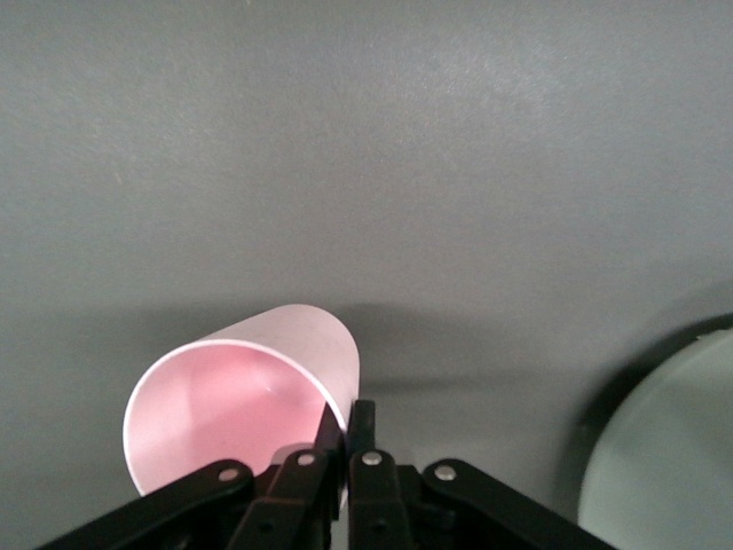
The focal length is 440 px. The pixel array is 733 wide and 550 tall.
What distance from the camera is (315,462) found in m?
0.117

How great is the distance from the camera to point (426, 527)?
0.355 feet

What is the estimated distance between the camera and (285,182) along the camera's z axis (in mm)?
241

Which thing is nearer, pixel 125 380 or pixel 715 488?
pixel 715 488

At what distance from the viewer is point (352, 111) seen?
23.5 centimetres

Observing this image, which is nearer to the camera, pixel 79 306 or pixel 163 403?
pixel 163 403

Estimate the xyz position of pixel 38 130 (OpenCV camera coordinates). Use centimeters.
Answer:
(-17.7, -7.8, 23.4)

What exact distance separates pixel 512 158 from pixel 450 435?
0.165m

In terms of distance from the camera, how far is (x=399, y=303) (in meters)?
0.252

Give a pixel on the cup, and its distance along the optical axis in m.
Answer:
[246,400], 0.203 m

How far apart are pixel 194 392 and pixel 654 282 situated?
0.817ft

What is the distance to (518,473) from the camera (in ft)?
0.887

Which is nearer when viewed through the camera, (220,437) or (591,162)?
(220,437)

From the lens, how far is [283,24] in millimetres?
228

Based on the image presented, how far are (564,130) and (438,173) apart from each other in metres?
0.072

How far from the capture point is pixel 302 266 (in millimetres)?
248

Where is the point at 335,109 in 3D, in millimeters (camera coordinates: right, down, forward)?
(-18, -89, 235)
